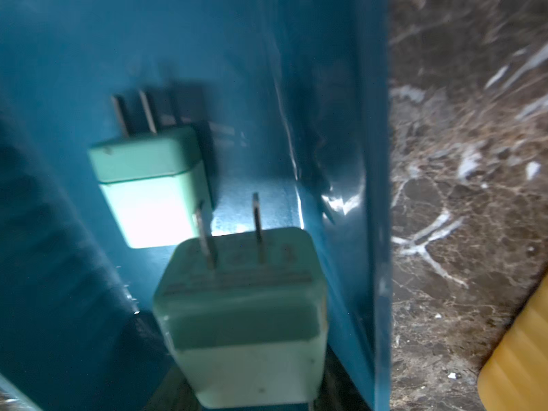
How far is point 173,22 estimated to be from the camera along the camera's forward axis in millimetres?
93

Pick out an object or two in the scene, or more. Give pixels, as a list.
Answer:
- mint green plug (245,321)

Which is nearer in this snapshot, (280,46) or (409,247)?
(280,46)

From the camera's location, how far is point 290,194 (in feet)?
0.42

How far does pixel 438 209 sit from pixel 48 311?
20.8 cm

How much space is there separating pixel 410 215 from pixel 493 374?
138 millimetres

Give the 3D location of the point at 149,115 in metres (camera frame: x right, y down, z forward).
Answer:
(-0.060, -0.040, 0.106)

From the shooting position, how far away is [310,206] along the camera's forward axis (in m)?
0.12

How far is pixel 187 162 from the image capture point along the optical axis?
94 millimetres

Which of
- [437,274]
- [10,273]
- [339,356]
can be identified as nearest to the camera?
[339,356]

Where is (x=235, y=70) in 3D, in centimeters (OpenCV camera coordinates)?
(-1.8, -5.5, 10.1)

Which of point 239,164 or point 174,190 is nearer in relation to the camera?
point 174,190

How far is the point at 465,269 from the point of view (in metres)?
0.15

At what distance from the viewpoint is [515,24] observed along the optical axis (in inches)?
4.01

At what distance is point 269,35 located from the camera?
0.10m

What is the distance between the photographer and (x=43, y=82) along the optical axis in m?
0.10

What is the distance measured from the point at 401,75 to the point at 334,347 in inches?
4.27

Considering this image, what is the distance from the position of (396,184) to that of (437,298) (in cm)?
8.7
